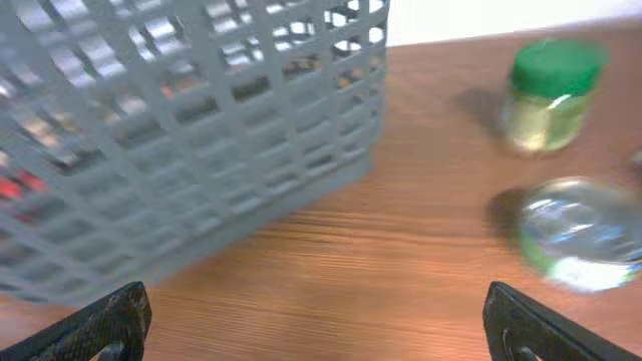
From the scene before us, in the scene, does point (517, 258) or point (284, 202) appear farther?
point (284, 202)

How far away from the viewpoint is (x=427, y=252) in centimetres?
26.1

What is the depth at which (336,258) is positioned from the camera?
0.899ft

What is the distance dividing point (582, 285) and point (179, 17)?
0.293 meters

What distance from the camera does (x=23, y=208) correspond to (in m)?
0.185

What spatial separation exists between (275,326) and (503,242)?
0.187m

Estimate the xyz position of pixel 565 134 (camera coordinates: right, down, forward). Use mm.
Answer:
(230, -41, 299)

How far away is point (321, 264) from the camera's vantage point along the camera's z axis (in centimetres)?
27.3

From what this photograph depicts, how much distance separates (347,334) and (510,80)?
0.870 feet

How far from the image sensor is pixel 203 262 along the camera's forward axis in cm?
29.8

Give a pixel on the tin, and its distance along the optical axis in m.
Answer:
(577, 236), 0.214 m

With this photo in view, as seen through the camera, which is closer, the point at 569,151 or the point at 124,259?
the point at 124,259

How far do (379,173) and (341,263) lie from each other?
11.1cm

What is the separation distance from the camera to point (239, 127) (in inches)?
8.77

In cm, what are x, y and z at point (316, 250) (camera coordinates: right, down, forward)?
(-0.1, 6.2, 28.4)

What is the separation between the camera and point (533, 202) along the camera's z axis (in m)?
0.236

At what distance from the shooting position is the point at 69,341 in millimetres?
65

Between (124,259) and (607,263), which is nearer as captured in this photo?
(607,263)
